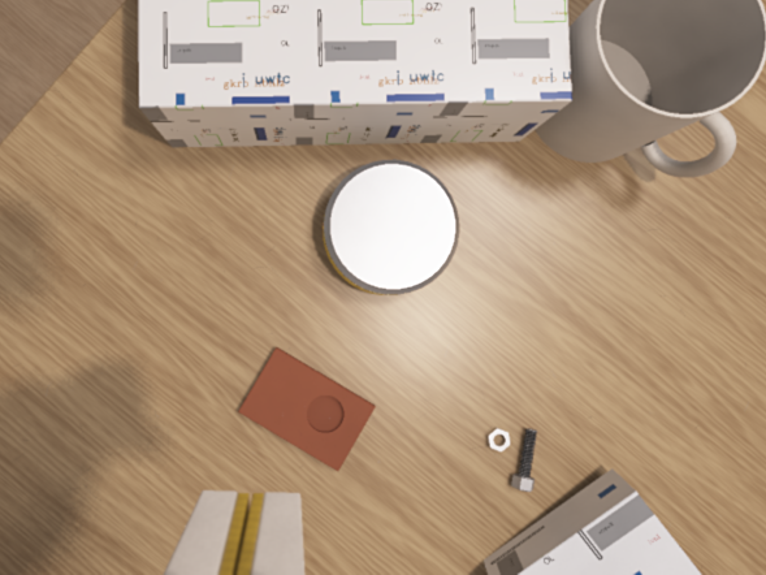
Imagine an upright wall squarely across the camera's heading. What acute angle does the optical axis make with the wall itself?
7°
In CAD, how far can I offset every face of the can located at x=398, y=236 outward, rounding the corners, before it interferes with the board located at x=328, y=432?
6.0 centimetres
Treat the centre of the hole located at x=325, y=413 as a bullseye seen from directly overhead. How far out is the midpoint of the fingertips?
3.3 centimetres
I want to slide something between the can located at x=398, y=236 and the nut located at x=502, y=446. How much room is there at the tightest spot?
10.5 centimetres
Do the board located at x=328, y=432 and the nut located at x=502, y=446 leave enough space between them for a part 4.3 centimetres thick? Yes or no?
yes
